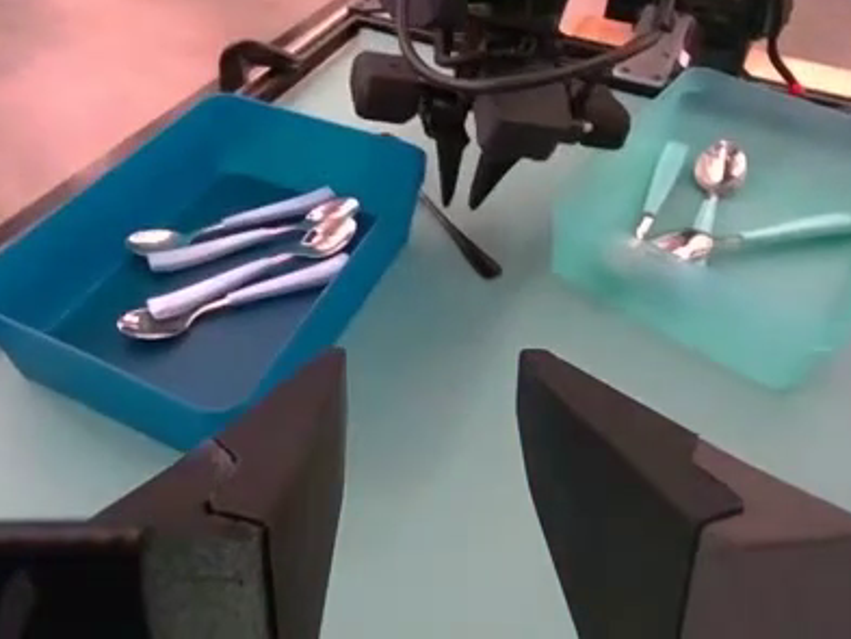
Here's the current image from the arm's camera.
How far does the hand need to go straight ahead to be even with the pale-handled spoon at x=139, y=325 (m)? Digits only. 0.307
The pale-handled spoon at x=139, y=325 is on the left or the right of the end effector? left
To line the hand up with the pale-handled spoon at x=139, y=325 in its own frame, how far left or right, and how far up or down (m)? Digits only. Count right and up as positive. (-0.158, -0.139)
